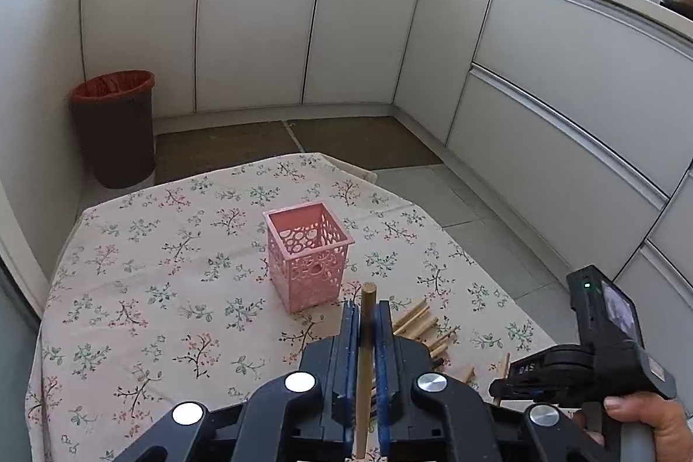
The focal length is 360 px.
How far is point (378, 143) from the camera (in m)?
1.34
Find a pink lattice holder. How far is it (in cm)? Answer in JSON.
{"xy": [318, 262], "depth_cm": 37.5}
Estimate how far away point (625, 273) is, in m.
0.69
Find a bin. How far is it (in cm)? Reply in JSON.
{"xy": [111, 107], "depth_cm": 71.7}
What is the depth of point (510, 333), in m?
0.44
